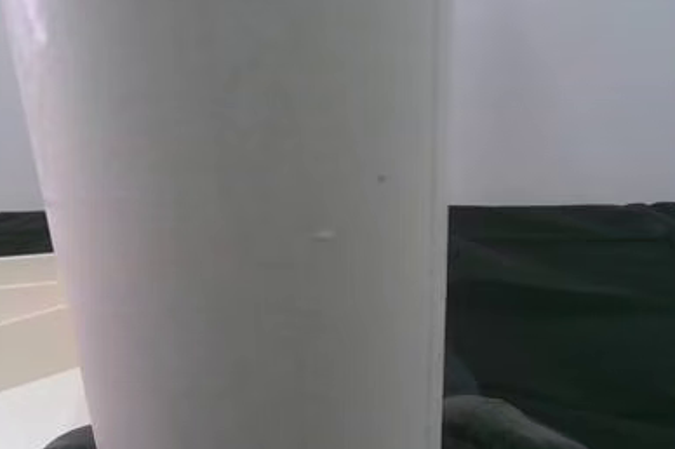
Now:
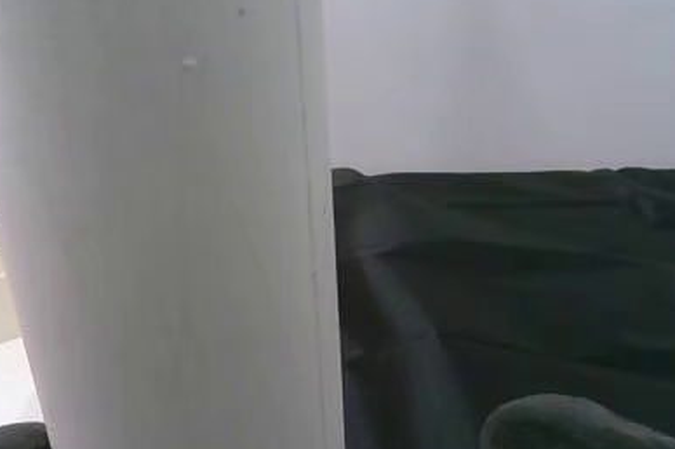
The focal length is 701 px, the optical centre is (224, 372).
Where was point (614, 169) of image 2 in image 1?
[649, 204]
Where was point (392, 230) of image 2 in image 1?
hidden
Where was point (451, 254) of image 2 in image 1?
[486, 294]
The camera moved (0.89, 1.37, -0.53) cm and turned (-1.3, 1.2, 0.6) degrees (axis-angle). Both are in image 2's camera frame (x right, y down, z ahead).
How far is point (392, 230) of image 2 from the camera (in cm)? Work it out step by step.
Same point in image 1: hidden, so can't triangulate
Depth by eye ≈ 45.3 cm
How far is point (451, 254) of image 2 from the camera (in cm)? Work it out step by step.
Same point in image 1: (486, 294)
Lens distortion: small
Corrected for the turn = (486, 294) rotated by (1.3, -1.2, -0.6) degrees = (469, 276)
Parallax in y = 276 − 254 = 22 px
Pixels from centre = 276 − 372 = -96 px
Depth = (focal length × move down − pixels from centre × move ahead) / parallax = (701 × 1.37 − (-96) × (-0.53)) / 22 = (960.37 − 50.88) / 22 = 909.49 / 22 = 41.3 cm
